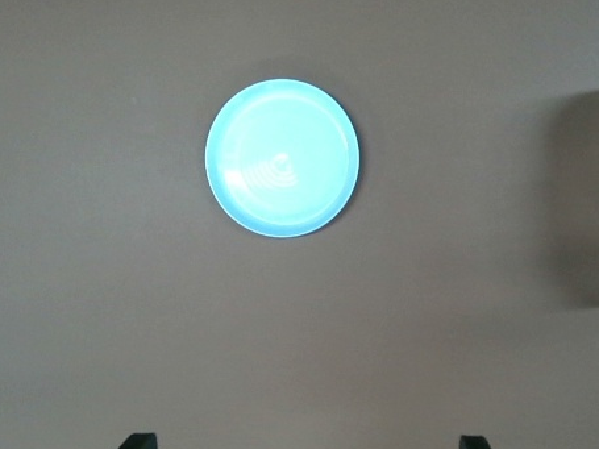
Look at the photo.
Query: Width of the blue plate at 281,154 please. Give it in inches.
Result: approximately 7.3 in
